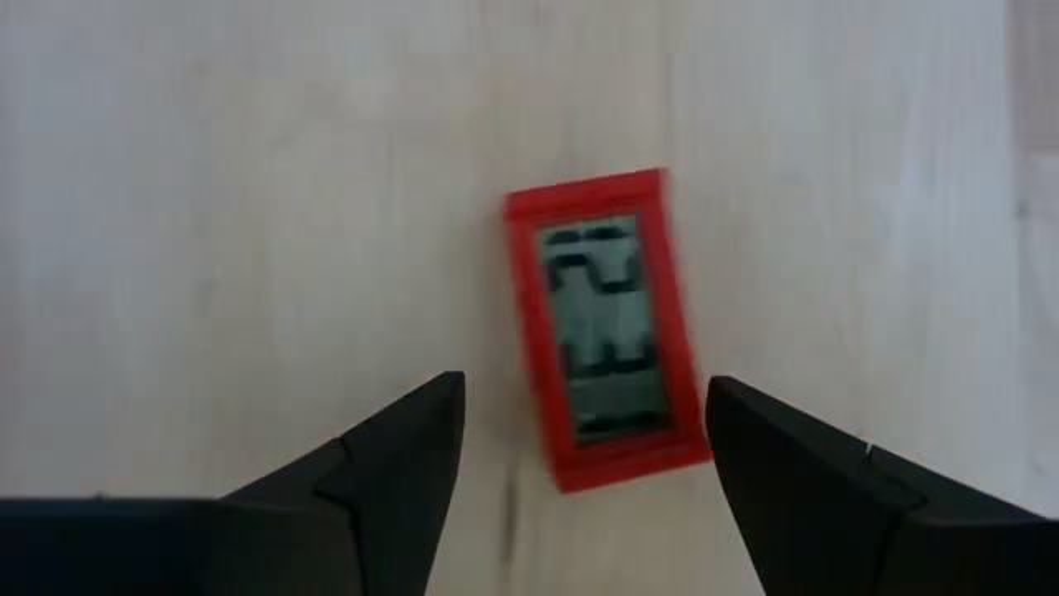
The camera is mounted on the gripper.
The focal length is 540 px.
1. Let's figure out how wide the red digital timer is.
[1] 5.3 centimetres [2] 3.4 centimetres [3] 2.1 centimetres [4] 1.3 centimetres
[2]
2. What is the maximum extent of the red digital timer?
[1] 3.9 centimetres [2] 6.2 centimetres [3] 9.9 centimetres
[2]
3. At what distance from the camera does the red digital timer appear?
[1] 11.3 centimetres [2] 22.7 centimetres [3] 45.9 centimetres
[1]
